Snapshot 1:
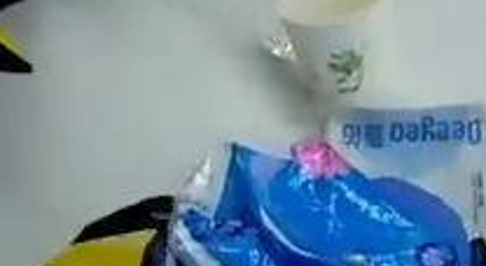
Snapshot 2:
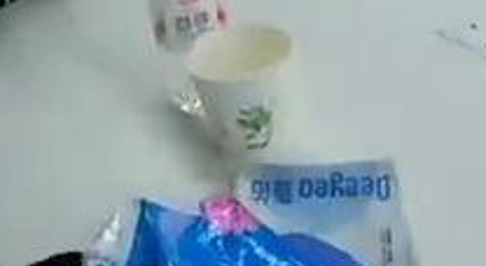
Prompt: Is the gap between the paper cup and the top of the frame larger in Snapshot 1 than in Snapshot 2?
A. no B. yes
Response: A

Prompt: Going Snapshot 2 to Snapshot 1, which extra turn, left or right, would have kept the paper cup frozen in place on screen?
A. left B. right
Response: B

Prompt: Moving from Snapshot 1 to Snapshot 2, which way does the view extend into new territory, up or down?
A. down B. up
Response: B

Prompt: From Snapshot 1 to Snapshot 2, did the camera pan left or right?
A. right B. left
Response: A

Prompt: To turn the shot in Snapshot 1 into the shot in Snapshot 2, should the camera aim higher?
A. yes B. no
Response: A

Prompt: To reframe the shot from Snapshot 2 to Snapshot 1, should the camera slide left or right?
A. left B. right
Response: A

